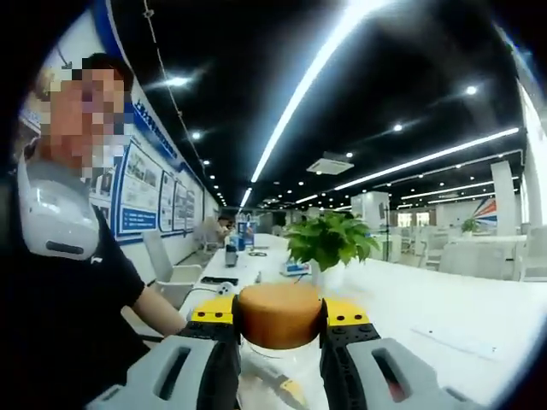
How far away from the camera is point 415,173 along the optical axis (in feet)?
12.256

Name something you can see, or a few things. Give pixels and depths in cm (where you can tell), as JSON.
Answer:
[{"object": "potted green plant", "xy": [329, 241], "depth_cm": 61.5}, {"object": "white table", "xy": [444, 307]}, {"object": "lid", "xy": [279, 314], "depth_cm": 7.9}]

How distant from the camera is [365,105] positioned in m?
2.192

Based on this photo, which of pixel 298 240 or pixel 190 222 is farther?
pixel 190 222

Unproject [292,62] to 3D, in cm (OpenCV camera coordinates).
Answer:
(14.1, -174.4, 160.6)

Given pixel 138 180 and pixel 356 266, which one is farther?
pixel 138 180

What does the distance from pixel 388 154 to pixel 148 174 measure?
4.571 metres

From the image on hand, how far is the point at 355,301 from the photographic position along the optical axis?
1.678 ft

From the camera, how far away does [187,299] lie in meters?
0.474

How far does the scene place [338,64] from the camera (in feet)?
5.076

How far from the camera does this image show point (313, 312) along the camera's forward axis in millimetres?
83

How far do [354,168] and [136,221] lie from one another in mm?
4742

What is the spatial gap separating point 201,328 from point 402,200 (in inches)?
236.13

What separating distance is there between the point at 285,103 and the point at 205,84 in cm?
123.9

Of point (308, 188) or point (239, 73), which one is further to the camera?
point (308, 188)

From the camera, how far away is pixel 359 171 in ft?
14.624

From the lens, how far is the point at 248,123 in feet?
9.621

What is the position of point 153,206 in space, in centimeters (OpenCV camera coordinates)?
(-194.6, -5.8, 226.2)
